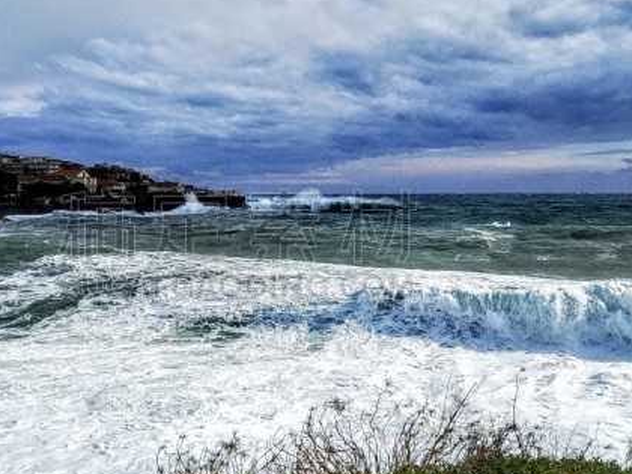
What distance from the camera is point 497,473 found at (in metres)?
4.09

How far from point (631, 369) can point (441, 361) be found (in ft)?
10.4

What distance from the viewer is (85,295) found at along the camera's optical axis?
16.6 meters

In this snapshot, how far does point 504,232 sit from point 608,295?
2683 centimetres

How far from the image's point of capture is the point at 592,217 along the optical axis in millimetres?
55423

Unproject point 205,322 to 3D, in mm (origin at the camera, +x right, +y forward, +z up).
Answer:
(-2531, 14038, -1958)

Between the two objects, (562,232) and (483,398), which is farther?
(562,232)

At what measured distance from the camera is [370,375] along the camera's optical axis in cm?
1067

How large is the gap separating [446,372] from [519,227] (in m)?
35.6

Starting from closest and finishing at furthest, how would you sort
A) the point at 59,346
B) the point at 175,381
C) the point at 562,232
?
the point at 175,381
the point at 59,346
the point at 562,232

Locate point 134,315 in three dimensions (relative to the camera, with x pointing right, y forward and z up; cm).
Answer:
(-433, 1454, -188)

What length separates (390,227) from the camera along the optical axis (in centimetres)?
4568

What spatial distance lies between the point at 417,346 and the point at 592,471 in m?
8.55

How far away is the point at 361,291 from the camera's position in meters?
16.9

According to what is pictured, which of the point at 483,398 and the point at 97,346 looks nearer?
the point at 483,398

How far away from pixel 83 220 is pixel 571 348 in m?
53.8

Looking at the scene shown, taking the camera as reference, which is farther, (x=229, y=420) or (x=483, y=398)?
(x=483, y=398)

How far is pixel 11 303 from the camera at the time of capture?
15.5 m

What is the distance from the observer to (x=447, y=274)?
21309 millimetres

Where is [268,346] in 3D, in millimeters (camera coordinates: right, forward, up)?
(-955, 12221, -2154)

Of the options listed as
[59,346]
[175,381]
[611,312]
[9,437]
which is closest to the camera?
[9,437]

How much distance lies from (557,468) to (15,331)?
11654mm

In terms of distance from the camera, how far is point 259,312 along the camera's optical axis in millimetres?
15008
